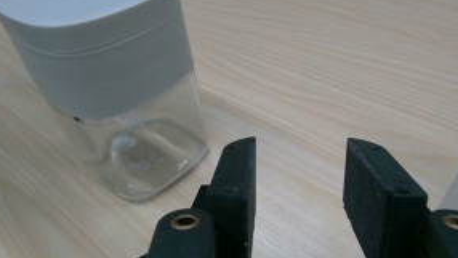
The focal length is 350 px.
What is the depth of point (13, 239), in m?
0.195
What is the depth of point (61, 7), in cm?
14.7
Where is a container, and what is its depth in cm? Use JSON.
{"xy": [87, 10], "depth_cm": 14.4}
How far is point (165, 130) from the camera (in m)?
0.198
